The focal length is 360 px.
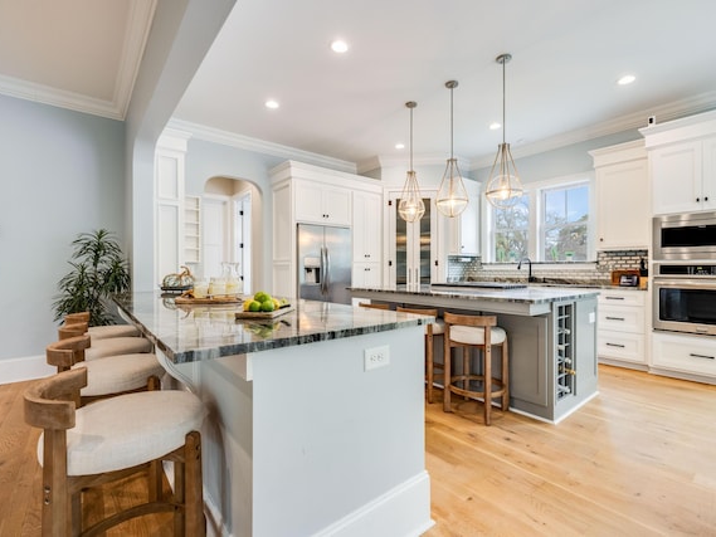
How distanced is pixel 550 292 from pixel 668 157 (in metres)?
2.10

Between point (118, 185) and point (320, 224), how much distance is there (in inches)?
90.6

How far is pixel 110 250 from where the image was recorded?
12.8 feet

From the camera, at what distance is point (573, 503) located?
165 centimetres

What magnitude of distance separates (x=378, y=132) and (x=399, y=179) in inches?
44.0

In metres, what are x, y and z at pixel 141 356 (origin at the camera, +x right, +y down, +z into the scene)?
(-1.09, 0.45, 1.87)

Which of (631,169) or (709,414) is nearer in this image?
(709,414)

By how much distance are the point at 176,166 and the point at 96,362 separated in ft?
9.27

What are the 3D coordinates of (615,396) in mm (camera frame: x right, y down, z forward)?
(2205, 1094, 2957)

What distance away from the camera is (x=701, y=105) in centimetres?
354

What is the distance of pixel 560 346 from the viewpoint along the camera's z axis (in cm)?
261

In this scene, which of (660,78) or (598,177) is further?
(598,177)

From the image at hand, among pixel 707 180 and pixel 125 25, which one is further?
pixel 707 180

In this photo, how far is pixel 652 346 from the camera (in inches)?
139

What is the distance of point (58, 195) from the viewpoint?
3765 mm

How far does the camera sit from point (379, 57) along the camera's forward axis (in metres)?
2.94

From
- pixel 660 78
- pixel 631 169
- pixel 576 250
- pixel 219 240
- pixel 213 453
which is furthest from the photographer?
pixel 219 240

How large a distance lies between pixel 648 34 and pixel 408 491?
351 cm

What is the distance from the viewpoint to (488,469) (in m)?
1.95

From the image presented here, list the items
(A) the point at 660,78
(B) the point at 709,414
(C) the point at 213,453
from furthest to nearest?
1. (A) the point at 660,78
2. (B) the point at 709,414
3. (C) the point at 213,453

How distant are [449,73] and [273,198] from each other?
2844mm

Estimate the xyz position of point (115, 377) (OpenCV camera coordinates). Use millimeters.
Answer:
(-1082, 489, 1653)

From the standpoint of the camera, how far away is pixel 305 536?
1240 mm
